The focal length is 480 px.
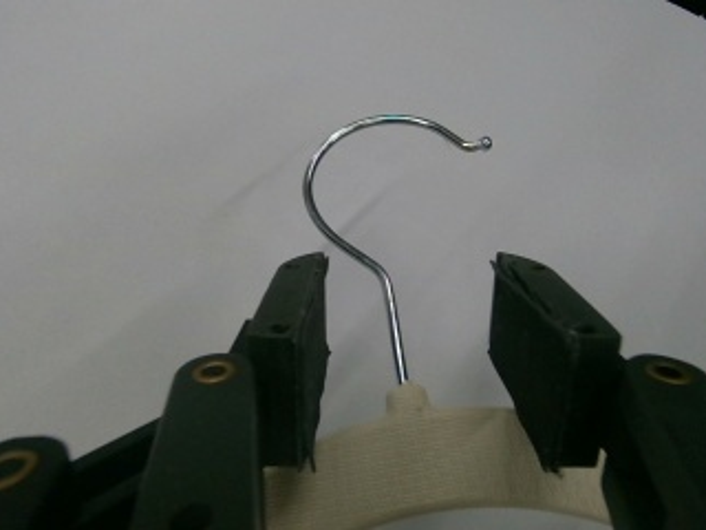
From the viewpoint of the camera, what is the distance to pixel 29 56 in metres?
0.189

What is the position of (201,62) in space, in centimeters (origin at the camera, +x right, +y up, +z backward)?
(-6.3, 8.5, -20.1)

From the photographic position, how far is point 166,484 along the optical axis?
5.1cm

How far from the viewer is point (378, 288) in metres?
0.157

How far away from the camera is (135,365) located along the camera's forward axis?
0.439 ft

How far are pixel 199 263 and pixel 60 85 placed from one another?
0.322ft

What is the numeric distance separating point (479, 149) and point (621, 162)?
65 millimetres

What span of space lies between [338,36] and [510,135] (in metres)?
0.092

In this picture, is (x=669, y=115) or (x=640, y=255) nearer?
(x=640, y=255)

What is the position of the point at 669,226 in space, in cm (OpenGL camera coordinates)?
(12.7, 1.6, -19.0)

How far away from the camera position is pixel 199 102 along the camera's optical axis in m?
0.189

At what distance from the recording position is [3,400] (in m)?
0.125

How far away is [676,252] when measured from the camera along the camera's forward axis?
0.183m

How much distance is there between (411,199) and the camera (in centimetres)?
17.8

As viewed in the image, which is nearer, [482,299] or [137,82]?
[482,299]

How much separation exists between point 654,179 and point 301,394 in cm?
19.6

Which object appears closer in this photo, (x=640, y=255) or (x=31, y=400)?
(x=31, y=400)
